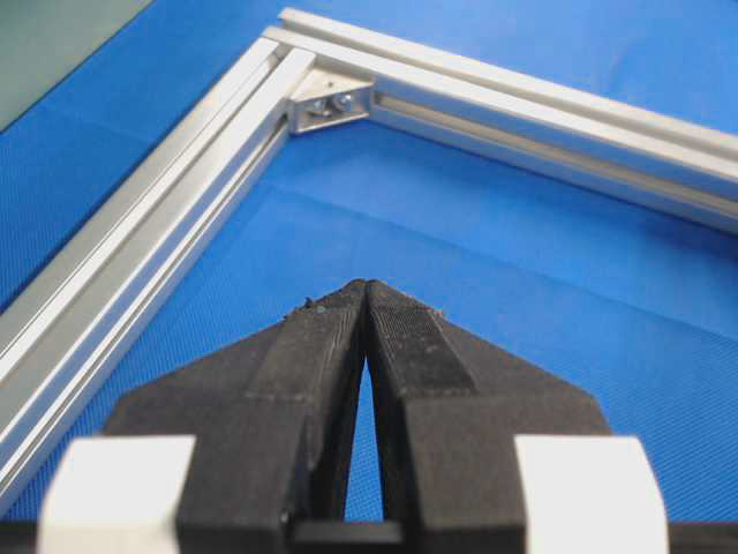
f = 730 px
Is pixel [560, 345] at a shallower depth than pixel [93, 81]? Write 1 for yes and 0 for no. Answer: 1
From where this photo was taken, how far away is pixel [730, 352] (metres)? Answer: 0.268m
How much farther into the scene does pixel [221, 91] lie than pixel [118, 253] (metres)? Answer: 0.066m
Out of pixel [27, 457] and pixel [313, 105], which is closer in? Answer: Pixel [27, 457]
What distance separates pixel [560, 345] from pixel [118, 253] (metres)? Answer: 0.161m
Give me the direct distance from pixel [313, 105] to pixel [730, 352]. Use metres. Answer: 0.198m
